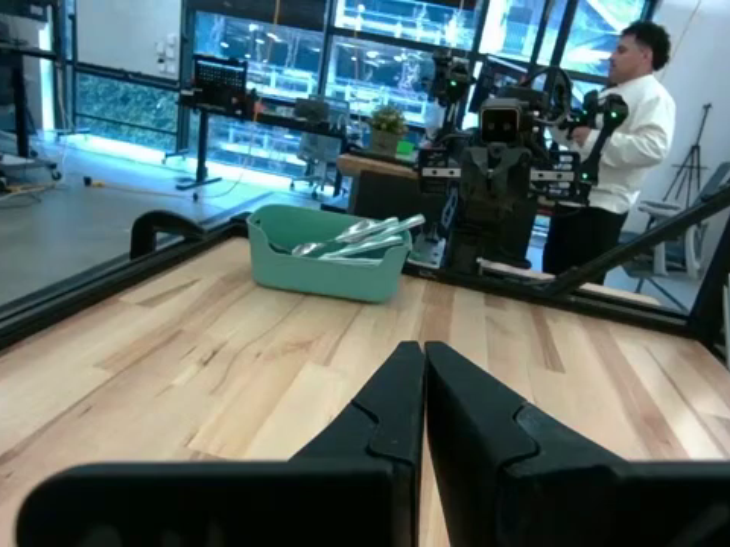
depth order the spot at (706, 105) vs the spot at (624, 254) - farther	spot at (706, 105)
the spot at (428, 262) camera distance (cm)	78.4
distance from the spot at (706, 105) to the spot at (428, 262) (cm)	380.2
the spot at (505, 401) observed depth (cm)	7.4
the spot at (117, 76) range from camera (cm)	427.4
